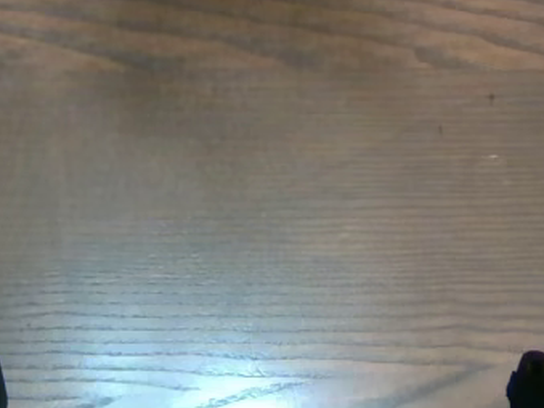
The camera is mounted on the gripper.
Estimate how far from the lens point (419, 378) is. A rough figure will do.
32 cm
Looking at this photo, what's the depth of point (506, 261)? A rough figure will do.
32 cm
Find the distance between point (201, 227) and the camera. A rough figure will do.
29 cm
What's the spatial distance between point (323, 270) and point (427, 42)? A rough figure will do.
15 cm
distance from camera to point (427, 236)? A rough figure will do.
31 cm
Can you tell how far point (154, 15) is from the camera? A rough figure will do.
28 cm
